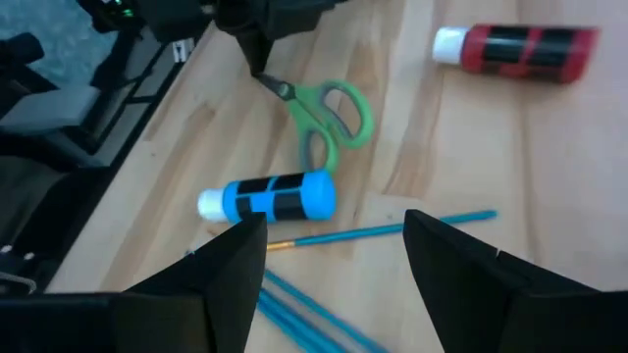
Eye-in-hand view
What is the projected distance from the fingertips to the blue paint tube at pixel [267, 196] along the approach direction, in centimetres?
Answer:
10.0 centimetres.
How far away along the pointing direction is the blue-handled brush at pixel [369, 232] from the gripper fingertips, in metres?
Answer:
Still 0.086 metres.
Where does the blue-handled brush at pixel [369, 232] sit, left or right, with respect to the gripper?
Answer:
Confirmed: right.
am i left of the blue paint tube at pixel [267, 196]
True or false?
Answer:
False
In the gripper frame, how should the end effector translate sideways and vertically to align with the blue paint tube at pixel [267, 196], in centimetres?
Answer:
It's 4.1 centimetres to the left and 3.4 centimetres down.
